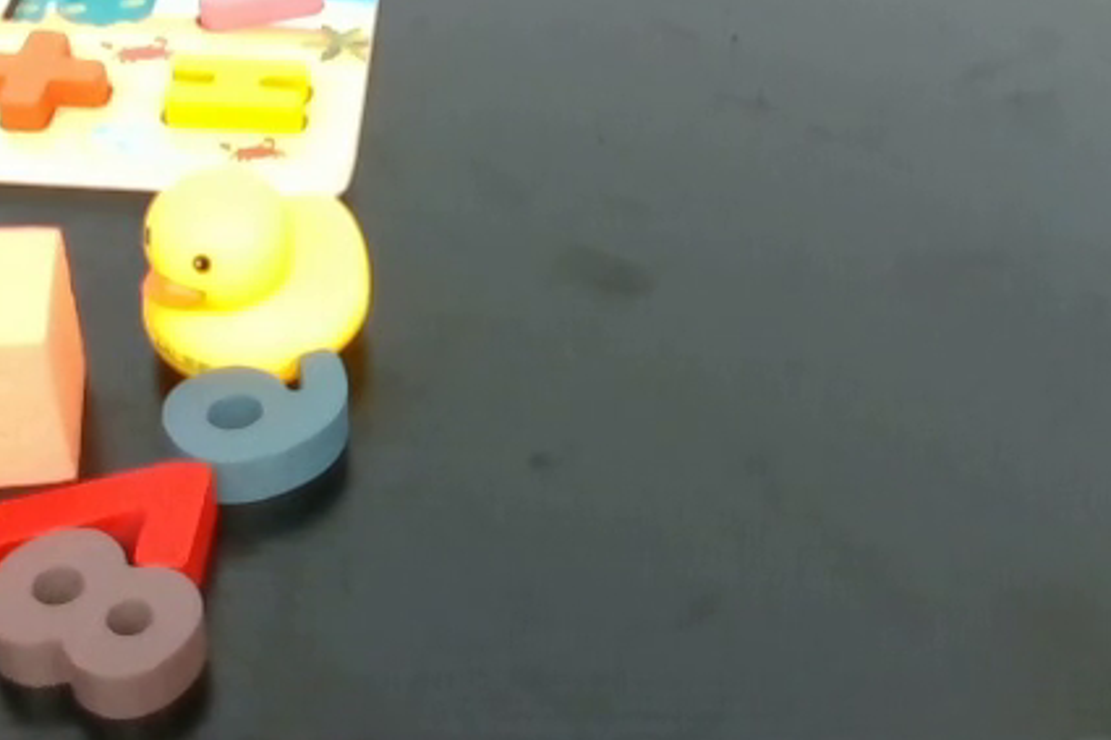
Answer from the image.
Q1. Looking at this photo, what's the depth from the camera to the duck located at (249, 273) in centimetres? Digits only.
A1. 28.4

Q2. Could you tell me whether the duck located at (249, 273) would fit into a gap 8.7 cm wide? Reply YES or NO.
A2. YES.

